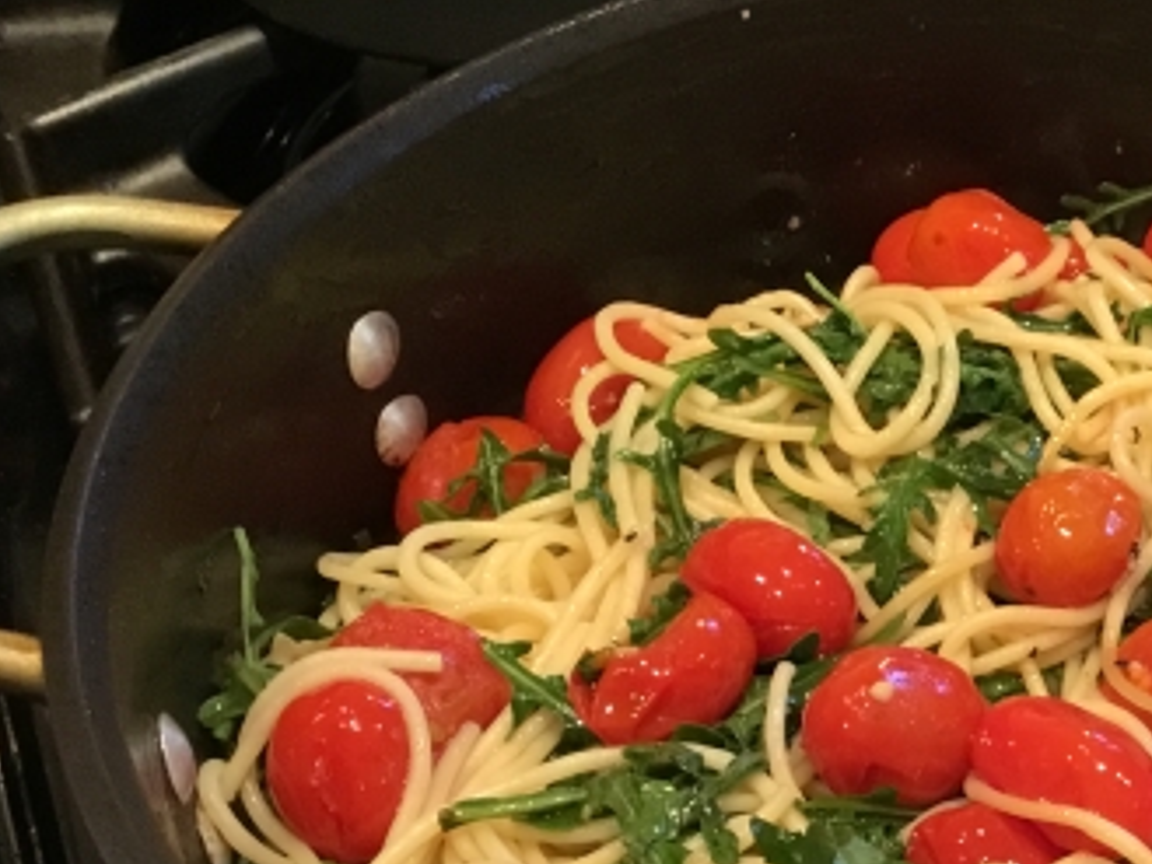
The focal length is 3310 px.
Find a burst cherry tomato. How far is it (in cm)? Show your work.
Position in the image: (369, 732)
Edge pixels: (295, 830), (463, 624)
Apparent size = √((463 − 295)² + (830 − 624)²) = 266 px
Actual size ≈ 3.9 cm
Depth = focal length × actual size ÷ apparent size = 3310 × 3.9 ÷ 266 = 48.5 cm
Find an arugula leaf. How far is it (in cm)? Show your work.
Position in the image: (250, 648)
Edge pixels: (229, 743), (250, 540)
Apparent size = √((250 − 229)² + (743 − 540)²) = 204 px
Actual size ≈ 3.1 cm
Depth = focal length × actual size ÷ apparent size = 3310 × 3.1 ÷ 204 = 50.3 cm
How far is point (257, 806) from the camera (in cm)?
48.8
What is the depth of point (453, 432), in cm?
54.3
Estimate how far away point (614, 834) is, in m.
0.486
